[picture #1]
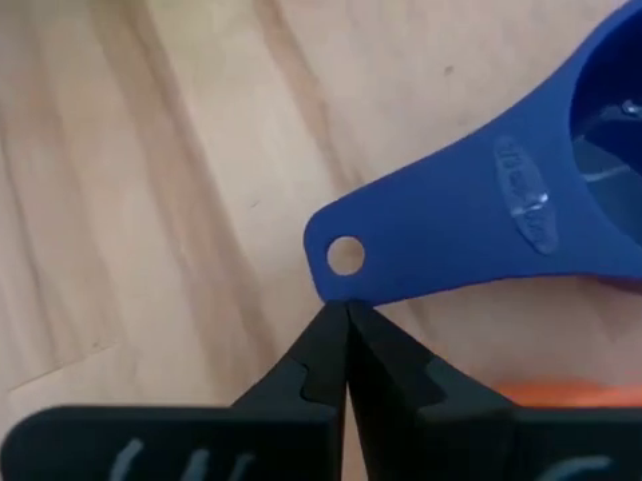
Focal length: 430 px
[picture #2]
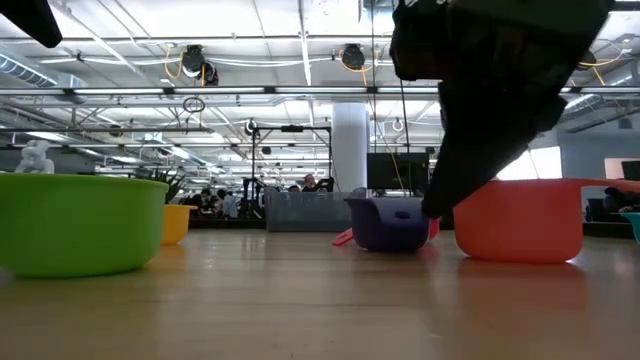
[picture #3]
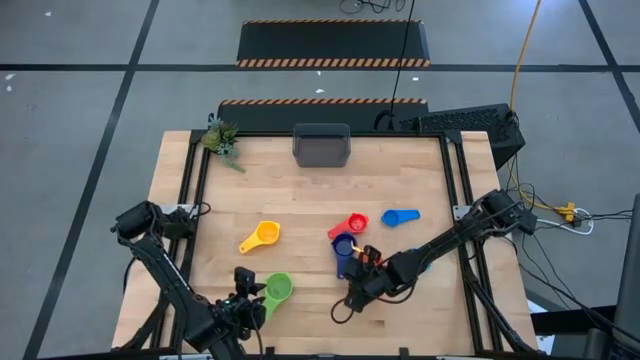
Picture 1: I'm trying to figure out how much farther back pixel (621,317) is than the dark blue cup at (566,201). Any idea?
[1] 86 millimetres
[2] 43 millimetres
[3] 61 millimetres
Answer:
2
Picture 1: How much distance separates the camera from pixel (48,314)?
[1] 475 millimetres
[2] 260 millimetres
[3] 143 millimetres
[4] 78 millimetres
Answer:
3
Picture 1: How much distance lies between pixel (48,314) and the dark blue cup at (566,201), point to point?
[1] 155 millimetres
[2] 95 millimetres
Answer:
1
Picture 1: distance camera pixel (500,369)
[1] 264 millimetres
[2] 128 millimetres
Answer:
2
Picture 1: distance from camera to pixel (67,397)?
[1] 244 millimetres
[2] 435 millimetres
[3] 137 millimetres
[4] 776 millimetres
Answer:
3
